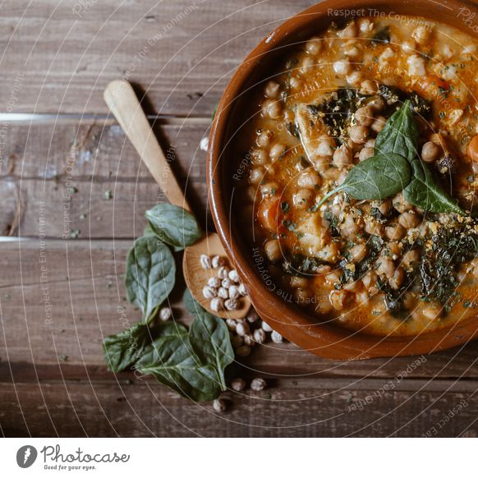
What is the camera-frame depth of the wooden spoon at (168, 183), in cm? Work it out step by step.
Opposite edges: (112, 80), (231, 318)
Real span across the view ≈ 18.1 cm
Apparent span = sqrt((231 - 112)^2 + (318 - 80)^2) = 266 px
Focal length ≈ 890 px
Distance = focal length * real span / apparent span = 890 * 18.1 / 266 = 60.6 cm
